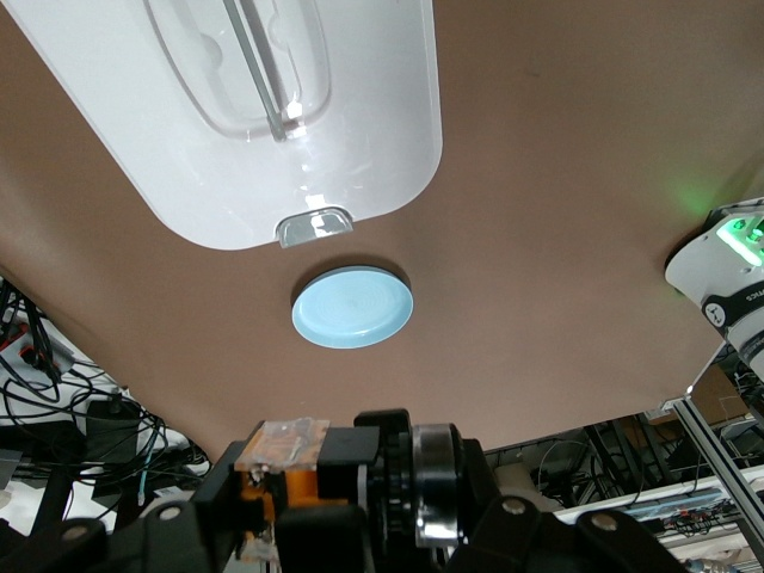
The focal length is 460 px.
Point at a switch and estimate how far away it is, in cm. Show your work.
Position in the image: (299, 461)
Endpoints: (242, 450), (323, 443)
Apparent size = √((323 - 242)² + (450 - 443)²) = 81 px
Real size ≈ 2.5 cm
Depth = focal length × real size / apparent size = 460 × 2.5 / 81 = 14.2 cm
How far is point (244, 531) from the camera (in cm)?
13.5
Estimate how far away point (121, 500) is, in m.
1.015
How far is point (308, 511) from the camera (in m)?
0.119
